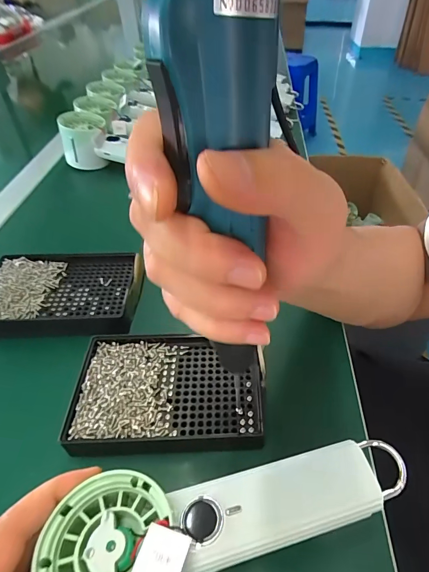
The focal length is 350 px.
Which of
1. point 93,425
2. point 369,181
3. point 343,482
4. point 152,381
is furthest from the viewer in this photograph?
point 369,181

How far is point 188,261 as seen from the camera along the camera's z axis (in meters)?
0.140

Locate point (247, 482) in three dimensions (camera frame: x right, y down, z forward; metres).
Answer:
(0.019, 0.113, 0.196)

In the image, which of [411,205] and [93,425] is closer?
[93,425]

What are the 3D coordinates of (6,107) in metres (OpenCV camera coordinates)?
(-0.655, -0.567, 1.199)

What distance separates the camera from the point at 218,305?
5.90 inches

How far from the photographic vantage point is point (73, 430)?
0.242m

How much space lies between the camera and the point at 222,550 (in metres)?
0.173

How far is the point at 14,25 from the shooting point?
1254mm

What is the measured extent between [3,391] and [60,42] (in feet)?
7.866

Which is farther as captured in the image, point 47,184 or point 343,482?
point 47,184

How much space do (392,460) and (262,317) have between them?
0.445 feet

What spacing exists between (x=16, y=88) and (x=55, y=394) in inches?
86.55

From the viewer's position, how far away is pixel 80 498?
182 millimetres

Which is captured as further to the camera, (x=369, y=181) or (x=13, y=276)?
(x=369, y=181)

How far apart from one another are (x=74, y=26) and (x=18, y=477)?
2375mm

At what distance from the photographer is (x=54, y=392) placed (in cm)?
37.1

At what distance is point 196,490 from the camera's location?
0.644ft

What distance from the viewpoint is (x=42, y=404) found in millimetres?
364

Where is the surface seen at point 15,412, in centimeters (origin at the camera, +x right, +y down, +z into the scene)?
(-18.9, 12.2, 35.1)

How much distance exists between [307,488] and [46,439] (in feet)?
0.894

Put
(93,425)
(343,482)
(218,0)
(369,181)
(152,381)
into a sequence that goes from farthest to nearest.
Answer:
(369,181), (152,381), (93,425), (343,482), (218,0)

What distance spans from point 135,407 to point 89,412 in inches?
1.23
